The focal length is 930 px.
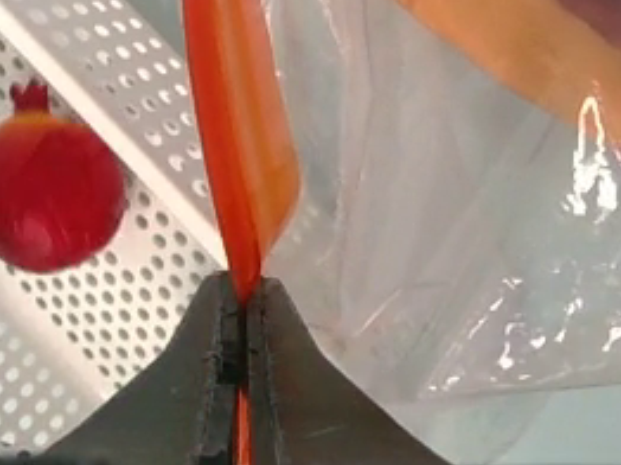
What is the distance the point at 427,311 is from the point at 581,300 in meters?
0.05

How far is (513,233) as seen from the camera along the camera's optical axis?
33.1cm

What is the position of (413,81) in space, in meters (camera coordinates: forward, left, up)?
(0.321, -0.035, 0.053)

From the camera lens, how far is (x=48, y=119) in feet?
1.24

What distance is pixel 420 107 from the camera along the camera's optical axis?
32.3 cm

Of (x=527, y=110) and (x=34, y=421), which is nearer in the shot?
(x=527, y=110)

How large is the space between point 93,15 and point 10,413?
0.768ft

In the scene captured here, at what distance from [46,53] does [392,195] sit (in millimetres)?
128

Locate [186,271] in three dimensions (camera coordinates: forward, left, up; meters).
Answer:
(0.419, 0.058, -0.017)

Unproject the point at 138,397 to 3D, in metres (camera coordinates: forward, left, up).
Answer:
(0.095, 0.018, -0.017)

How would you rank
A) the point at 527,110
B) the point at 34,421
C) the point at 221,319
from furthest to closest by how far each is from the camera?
1. the point at 34,421
2. the point at 527,110
3. the point at 221,319

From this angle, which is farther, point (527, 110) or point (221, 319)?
point (527, 110)

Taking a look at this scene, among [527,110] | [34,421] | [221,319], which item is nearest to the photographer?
[221,319]

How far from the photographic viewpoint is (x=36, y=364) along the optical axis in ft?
1.58

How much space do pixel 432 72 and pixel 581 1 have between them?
0.185ft

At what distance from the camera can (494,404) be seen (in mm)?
382

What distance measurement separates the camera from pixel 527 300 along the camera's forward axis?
33.8 cm

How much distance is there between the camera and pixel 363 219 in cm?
33.1

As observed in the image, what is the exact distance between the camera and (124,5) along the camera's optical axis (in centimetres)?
35.2

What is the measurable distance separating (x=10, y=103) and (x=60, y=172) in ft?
0.23

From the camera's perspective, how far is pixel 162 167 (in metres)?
0.29

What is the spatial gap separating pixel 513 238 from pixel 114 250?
0.19m
